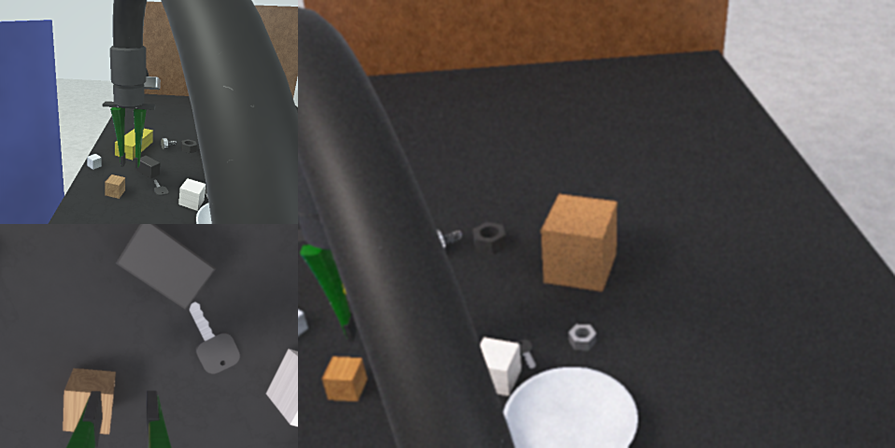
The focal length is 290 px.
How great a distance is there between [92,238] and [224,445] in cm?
18.7

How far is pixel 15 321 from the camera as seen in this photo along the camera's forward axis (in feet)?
0.638

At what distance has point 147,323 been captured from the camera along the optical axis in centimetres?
20.0

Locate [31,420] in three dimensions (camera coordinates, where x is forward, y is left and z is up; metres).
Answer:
(0.223, 0.089, -0.064)

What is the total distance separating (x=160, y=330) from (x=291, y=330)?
9.1 cm

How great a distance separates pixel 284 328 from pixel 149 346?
0.310 feet

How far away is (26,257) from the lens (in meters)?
0.180

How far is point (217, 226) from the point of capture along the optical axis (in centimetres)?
17.9

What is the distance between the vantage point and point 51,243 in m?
0.178

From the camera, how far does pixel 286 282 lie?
194 millimetres

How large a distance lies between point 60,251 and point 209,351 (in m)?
0.118

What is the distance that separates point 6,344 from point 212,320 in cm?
14.2

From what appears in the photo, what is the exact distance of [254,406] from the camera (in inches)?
8.97

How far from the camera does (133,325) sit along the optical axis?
200 mm

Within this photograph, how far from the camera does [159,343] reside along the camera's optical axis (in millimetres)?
205

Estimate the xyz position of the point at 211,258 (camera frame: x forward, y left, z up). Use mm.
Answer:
(186, -40, 49)

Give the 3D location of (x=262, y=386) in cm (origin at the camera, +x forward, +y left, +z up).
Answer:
(22.2, -8.5, -3.8)
